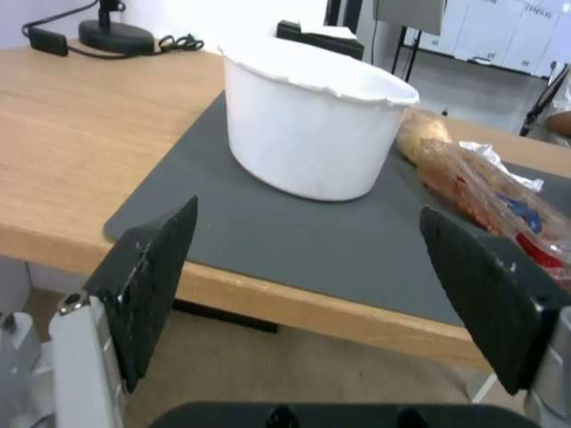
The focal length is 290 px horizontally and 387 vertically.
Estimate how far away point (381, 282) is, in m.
0.24
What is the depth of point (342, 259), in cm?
25.3
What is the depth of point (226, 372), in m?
1.05
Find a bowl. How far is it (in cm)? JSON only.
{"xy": [315, 130], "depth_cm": 27.0}
